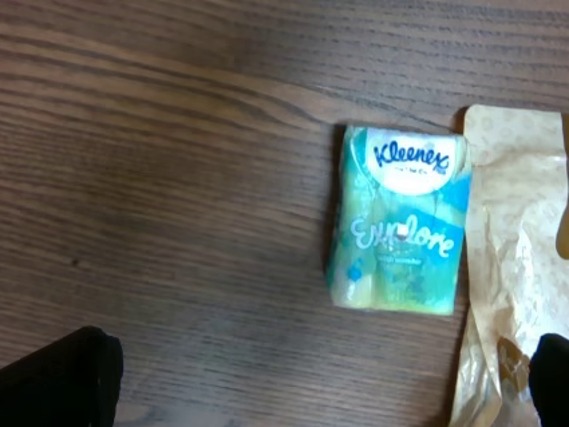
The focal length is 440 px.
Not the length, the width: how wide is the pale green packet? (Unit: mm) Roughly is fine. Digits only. 51
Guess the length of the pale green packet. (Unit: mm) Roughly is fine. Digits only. 72
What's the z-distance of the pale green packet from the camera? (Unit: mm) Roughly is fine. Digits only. 170
